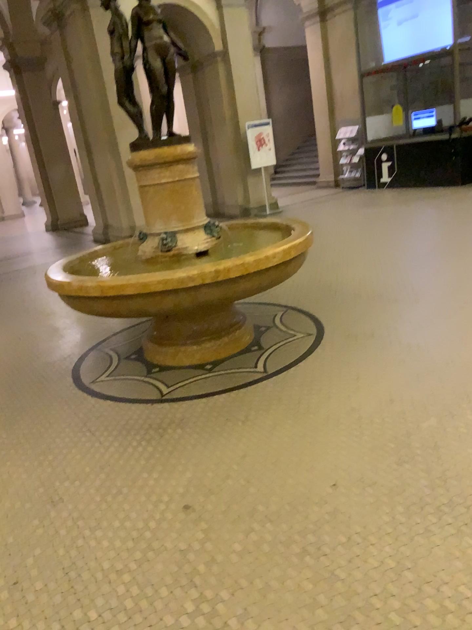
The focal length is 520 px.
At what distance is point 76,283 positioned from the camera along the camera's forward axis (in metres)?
3.25

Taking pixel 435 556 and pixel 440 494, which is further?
pixel 440 494

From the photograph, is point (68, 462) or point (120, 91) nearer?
point (68, 462)

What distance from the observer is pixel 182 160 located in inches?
141

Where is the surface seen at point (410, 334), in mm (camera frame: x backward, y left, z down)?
(-3625, -1222, 185)

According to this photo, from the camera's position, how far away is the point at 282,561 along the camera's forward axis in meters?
1.87

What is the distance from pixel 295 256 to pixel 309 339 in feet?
2.31

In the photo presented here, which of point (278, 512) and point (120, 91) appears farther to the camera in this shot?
point (120, 91)

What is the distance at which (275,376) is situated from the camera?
10.9 ft

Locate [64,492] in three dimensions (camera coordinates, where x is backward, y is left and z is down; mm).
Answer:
(-2463, 807, 869)

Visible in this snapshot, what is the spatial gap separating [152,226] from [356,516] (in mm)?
2433

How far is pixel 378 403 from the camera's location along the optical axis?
2.81m

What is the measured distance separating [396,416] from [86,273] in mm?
2106

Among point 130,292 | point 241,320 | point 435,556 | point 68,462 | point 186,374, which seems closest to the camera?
point 435,556

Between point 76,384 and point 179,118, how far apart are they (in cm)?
198

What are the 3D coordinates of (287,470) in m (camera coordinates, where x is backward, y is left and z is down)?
(-2.38, -0.24, 0.74)

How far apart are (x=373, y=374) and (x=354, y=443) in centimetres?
75

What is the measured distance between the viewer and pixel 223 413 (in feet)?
9.78

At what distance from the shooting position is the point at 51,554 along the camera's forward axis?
6.84ft

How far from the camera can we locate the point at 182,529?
2.11 m

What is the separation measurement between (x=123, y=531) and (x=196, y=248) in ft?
6.76

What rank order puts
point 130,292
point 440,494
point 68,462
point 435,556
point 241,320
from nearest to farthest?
point 435,556 → point 440,494 → point 68,462 → point 130,292 → point 241,320

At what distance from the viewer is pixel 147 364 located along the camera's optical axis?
380cm
